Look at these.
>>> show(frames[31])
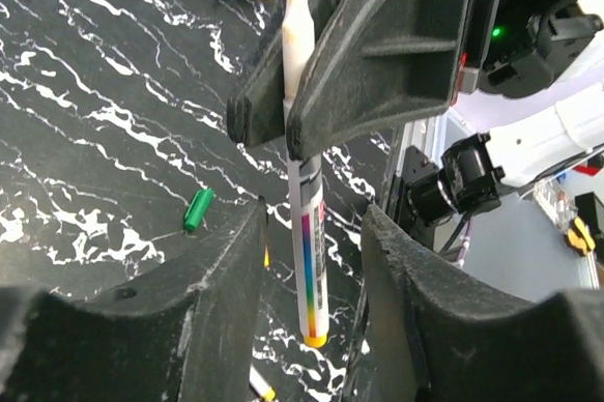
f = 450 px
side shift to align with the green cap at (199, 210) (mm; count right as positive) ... -105
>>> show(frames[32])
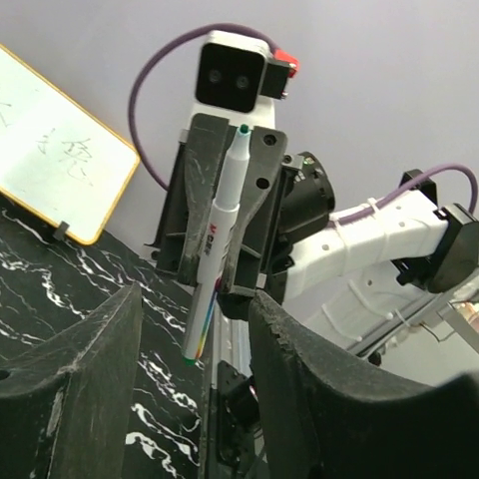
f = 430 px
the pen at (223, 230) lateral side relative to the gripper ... right
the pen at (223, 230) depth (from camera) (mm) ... 158
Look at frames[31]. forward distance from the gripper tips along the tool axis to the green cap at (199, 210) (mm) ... 141
